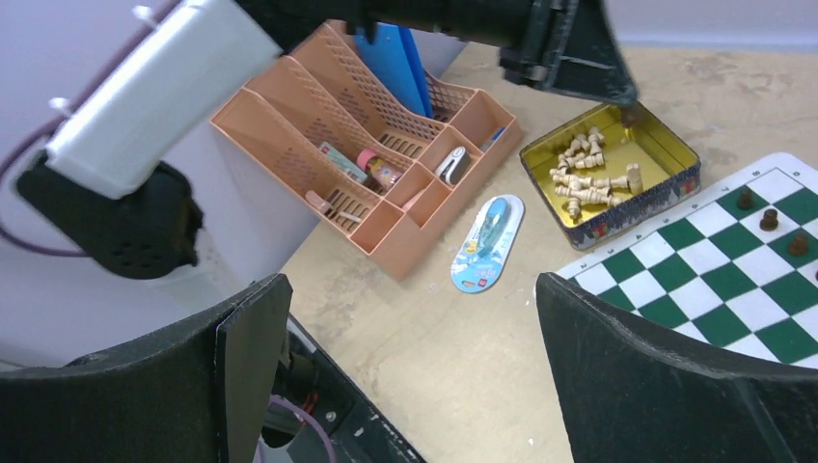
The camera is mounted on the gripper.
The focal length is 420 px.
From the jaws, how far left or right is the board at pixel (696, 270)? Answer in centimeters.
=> right by 31.3 cm
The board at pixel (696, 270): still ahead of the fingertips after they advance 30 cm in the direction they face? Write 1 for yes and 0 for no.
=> 0
